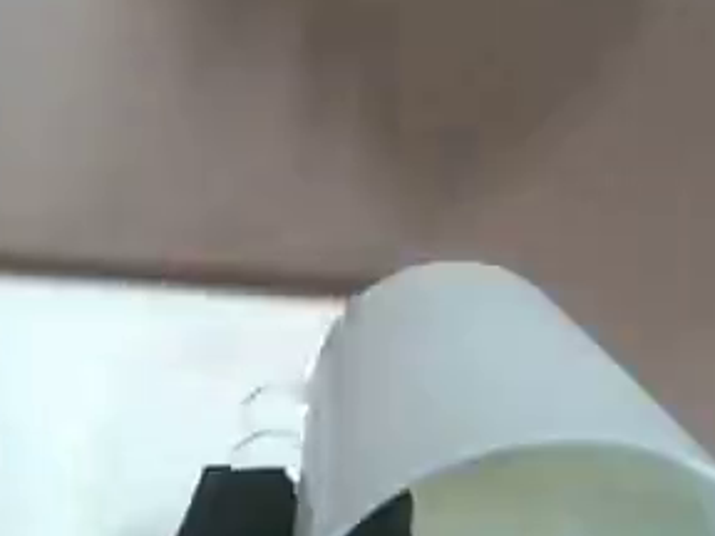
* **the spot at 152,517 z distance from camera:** 344 millimetres
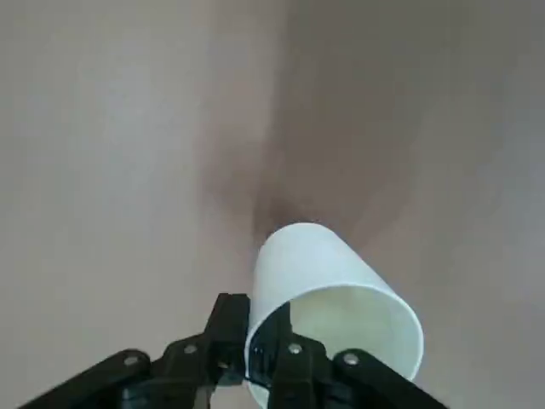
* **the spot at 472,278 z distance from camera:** 249 millimetres
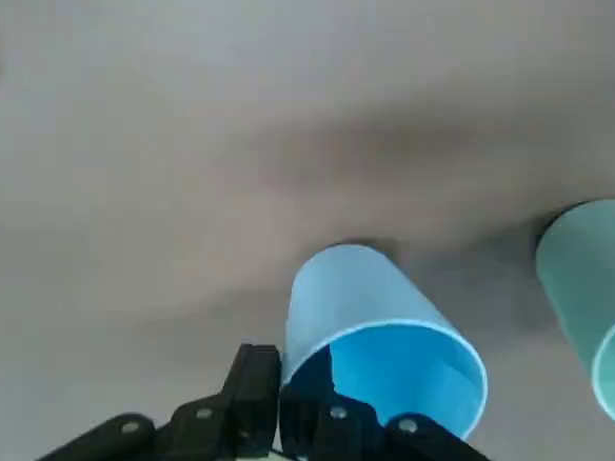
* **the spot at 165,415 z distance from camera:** 287 millimetres
